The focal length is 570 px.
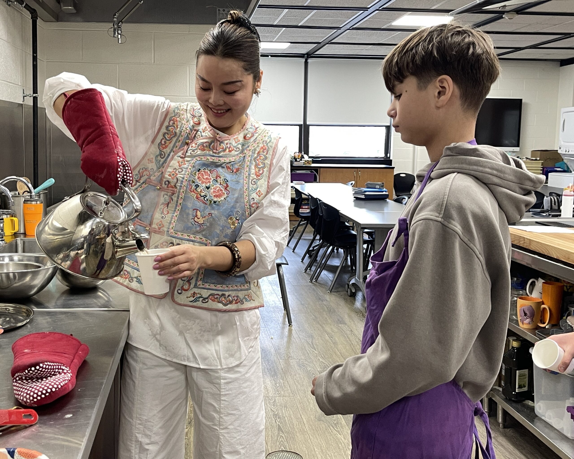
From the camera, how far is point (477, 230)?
0.92 m

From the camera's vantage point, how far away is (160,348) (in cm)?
143

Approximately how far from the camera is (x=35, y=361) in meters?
1.08

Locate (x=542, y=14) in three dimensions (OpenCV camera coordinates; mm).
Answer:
(3109, -2610, 6922)

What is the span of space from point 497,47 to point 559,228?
719 cm

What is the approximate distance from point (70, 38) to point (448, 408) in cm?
296

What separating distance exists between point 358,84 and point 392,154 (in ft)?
4.62

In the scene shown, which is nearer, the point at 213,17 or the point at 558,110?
the point at 213,17

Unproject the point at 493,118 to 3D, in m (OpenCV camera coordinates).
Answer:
(3.66, -1.97, 10.11)

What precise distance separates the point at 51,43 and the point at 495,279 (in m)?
2.99

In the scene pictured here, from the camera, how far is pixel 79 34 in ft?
10.4

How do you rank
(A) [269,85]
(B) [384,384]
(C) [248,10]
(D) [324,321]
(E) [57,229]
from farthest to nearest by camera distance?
(A) [269,85] → (D) [324,321] → (C) [248,10] → (E) [57,229] → (B) [384,384]

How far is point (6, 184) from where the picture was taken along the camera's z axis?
2.90 metres

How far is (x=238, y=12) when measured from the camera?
1426 mm

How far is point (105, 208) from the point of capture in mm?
1291

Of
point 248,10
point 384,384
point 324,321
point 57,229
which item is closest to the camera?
point 384,384

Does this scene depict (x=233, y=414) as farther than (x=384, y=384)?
Yes

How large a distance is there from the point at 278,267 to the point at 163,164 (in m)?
2.98

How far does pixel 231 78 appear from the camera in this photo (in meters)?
1.39

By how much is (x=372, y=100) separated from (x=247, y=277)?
9229mm

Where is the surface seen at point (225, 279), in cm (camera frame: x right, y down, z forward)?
(-16, 13, 148)

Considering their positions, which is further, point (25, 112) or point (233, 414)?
point (25, 112)

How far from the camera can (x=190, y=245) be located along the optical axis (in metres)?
1.33
